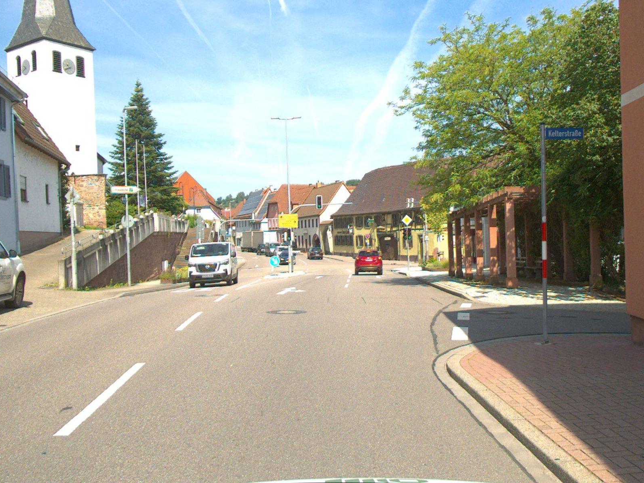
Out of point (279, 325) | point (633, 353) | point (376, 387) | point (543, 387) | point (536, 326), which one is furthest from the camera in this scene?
point (279, 325)

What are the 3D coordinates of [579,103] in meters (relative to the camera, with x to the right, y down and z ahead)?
(7.01, -3.59, 17.47)

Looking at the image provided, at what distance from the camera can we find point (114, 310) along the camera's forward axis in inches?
595

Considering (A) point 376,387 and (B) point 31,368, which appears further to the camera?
(B) point 31,368

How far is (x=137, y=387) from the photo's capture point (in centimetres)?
683

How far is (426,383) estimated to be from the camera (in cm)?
689

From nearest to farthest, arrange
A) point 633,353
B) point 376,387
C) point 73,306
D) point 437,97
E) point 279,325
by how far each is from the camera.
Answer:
point 376,387 < point 633,353 < point 279,325 < point 73,306 < point 437,97

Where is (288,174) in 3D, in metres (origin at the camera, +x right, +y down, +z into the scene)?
(-2.73, -5.24, 53.54)

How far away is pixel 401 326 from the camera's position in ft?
37.1

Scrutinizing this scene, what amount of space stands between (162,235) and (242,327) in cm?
4015

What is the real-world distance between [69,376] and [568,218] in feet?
57.2

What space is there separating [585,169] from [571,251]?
602 centimetres

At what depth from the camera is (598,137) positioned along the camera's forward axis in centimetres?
1452

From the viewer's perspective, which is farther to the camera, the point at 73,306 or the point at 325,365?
the point at 73,306

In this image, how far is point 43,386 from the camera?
6986mm

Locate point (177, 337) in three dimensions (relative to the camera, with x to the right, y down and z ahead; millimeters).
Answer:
(-2232, 1413, 10158)

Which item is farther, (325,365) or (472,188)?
(472,188)

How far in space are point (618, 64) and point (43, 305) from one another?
14.6m

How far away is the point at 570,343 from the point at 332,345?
3.26m

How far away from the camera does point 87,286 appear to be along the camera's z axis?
24.7m

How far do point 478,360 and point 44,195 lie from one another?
104ft

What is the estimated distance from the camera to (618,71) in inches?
348

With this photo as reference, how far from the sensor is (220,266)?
94.4ft
